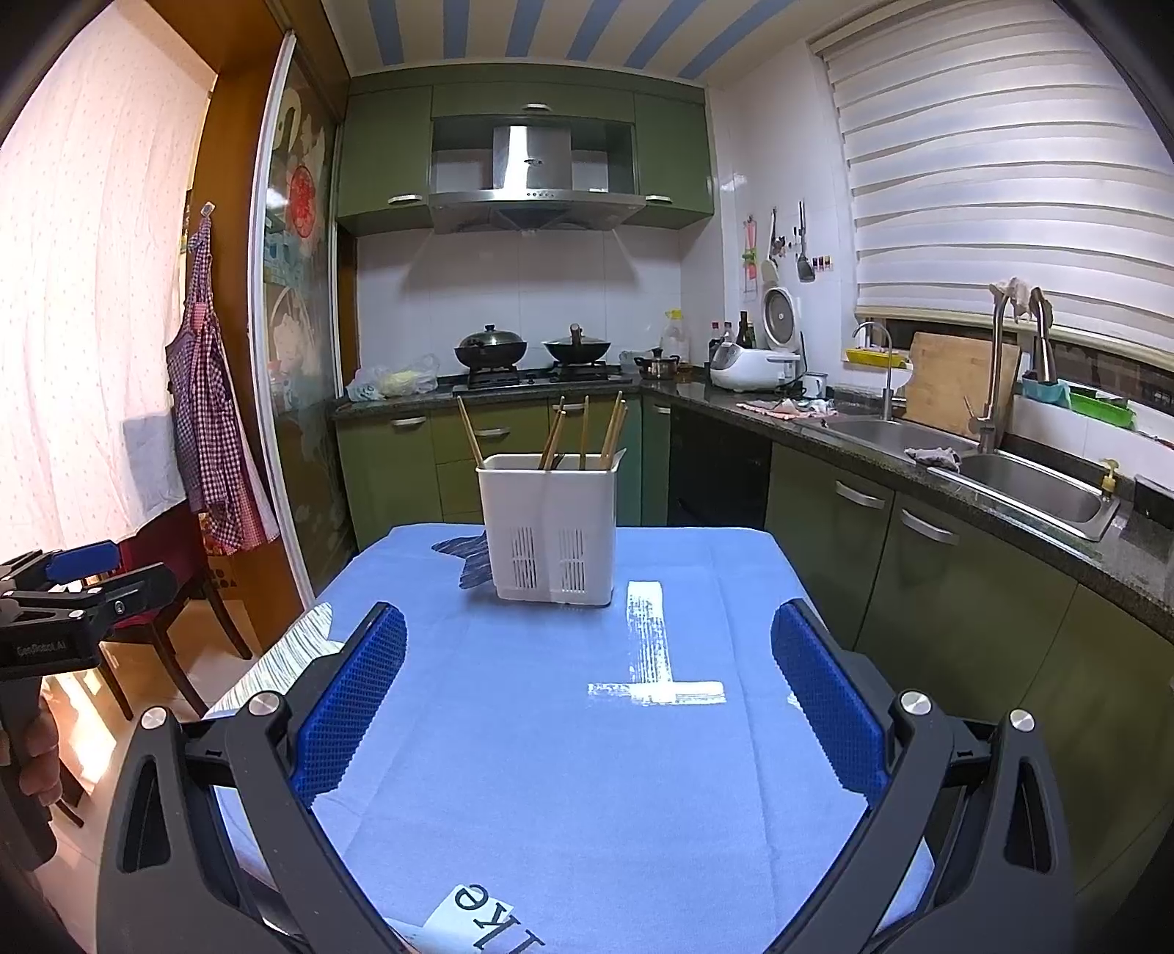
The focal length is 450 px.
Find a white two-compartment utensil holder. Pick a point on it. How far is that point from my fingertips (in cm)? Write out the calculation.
Where the fingertips would meet: pixel (586, 609), depth ≈ 12.9 cm
White two-compartment utensil holder: pixel (548, 521), depth ≈ 47.0 cm
Ahead = object depth − fingertip depth = 47.0 − 12.9 = 34.1 cm
Right of the fingertips ≈ -3.7 cm
Down from the fingertips ≈ 0.2 cm
Total distance = √(ahead² + right² + down²) = √(34.1² + (-3.7)² + 0.2²) = 34.3 cm
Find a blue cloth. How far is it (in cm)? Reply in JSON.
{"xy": [625, 826], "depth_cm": 23.7}
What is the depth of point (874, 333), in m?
1.365
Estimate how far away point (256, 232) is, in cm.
85.8
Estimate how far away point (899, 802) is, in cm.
4.2
